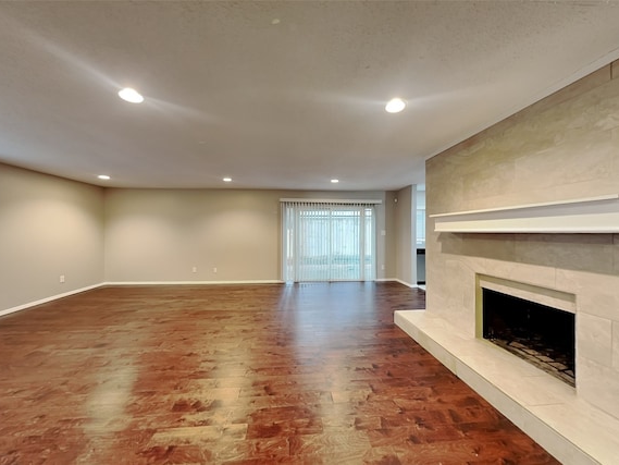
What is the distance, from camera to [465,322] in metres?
2.91

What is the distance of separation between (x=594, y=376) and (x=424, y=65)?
2.24 meters

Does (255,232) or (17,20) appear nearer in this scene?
(17,20)

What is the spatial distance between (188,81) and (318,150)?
185 cm

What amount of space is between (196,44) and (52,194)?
210 inches

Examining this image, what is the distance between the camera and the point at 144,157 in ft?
11.7

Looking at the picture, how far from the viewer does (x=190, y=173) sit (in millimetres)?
4609

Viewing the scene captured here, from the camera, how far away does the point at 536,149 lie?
209 cm

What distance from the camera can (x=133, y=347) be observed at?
113 inches

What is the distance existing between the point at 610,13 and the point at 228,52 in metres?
1.91

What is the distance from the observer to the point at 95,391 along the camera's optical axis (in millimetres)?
2076

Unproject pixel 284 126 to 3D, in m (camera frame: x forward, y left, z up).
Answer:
(2.54, 0.25, 1.04)

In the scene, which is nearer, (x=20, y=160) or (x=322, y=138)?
(x=322, y=138)

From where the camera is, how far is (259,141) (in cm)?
295

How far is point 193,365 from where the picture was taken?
250cm

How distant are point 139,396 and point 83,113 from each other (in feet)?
7.95

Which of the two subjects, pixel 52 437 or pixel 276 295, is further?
pixel 276 295

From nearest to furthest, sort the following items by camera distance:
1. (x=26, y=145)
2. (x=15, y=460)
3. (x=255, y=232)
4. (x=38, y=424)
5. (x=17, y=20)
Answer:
(x=17, y=20)
(x=15, y=460)
(x=38, y=424)
(x=26, y=145)
(x=255, y=232)

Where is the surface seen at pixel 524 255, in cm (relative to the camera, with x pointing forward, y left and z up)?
(218, -177, -19)

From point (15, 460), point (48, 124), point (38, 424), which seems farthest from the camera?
point (48, 124)

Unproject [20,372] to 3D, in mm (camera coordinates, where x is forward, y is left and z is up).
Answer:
(2312, 2657, -1288)

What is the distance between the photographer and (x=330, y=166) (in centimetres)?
413

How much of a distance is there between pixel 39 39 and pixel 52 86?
0.57 m
